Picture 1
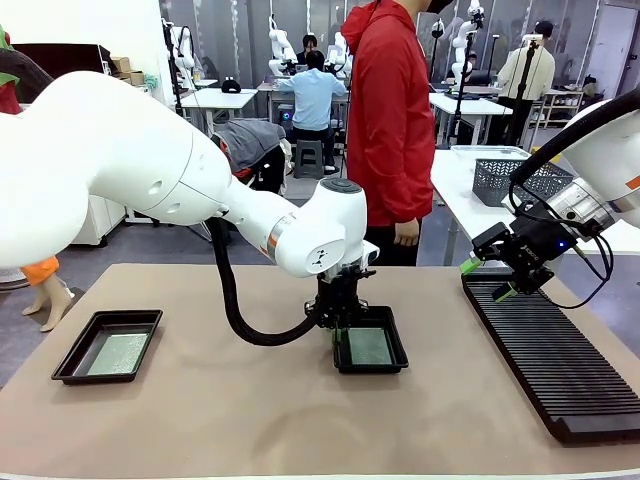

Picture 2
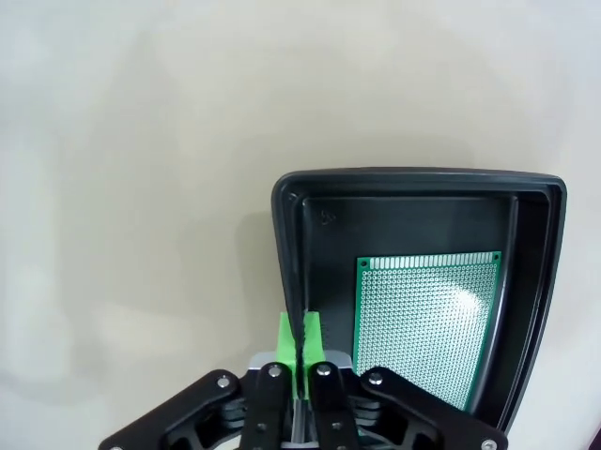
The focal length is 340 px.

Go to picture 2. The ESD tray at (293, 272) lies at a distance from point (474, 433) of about 8.1 cm.
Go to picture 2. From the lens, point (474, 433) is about 6.9 cm away.
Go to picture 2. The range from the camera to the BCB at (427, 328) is 16.7 cm.
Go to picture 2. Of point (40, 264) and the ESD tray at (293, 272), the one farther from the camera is point (40, 264).
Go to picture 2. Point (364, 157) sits 14.9 cm from the camera.
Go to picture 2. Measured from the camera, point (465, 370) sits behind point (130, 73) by 4.0 cm.
